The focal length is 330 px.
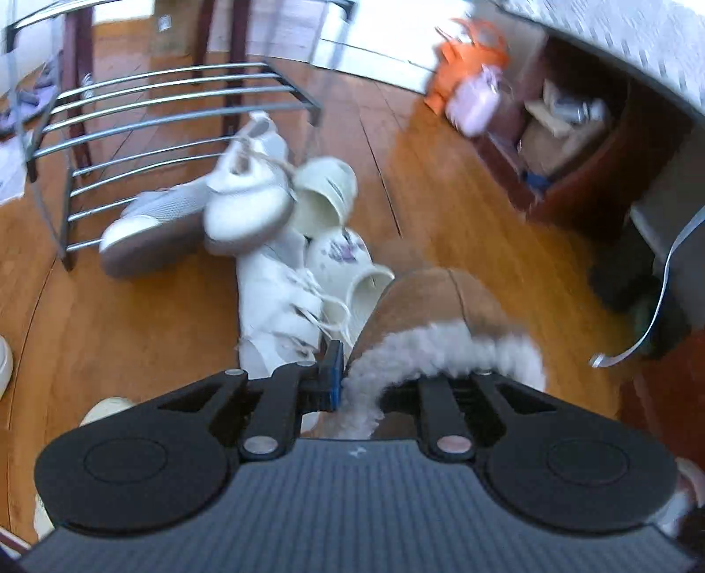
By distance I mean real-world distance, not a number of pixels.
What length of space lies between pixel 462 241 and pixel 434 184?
0.683 ft

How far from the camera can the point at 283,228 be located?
38.0cm

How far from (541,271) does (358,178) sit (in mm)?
502

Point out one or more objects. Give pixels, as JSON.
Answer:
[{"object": "metal shoe rack", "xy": [176, 102]}]

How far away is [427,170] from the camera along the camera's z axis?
2.799 ft

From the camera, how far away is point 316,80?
3.578 ft

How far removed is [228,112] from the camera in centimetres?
40.5

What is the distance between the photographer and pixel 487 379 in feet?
0.288

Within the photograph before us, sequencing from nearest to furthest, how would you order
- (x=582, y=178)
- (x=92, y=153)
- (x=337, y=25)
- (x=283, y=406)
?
1. (x=283, y=406)
2. (x=92, y=153)
3. (x=582, y=178)
4. (x=337, y=25)

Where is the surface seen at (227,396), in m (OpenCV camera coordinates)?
(-0.033, 0.030, 0.078)

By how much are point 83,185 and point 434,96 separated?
125.7cm

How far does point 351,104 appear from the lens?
1.020 meters

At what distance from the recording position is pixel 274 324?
333 millimetres

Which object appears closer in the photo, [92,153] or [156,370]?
[156,370]

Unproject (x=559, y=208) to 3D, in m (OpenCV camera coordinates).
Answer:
(0.602, -0.215, 0.818)

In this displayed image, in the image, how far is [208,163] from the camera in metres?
0.615

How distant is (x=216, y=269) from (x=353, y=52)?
1117 millimetres

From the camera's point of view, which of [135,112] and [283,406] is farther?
[135,112]
